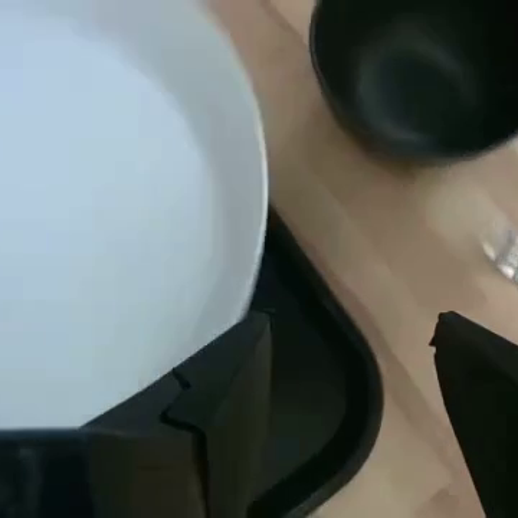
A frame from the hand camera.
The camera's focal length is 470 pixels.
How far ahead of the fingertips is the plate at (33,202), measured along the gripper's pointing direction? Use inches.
4.5 in
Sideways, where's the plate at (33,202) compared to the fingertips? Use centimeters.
left 14.3 cm
